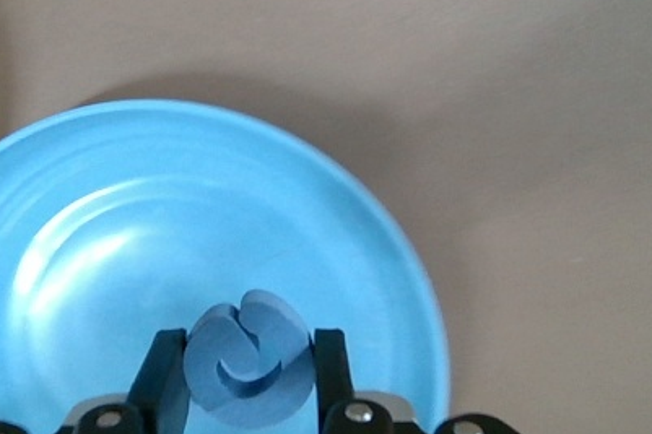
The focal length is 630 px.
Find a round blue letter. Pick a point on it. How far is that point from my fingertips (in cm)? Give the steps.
Where the fingertips would meet: pixel (248, 363), depth ≈ 16.4 cm
Round blue letter: pixel (247, 360), depth ≈ 14.3 cm
Forward = object depth − fingertip depth = 14.3 − 16.4 = -2.1 cm
Right of the fingertips ≈ 0.1 cm
Down from the fingertips ≈ -0.8 cm
Total distance = √(forward² + right² + down²) = √((-2.1)² + 0.1² + (-0.8)²) = 2.2 cm
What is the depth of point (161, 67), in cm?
23.1
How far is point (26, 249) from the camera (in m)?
0.239
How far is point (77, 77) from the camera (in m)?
0.234
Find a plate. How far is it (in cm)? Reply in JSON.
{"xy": [91, 262], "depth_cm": 24.0}
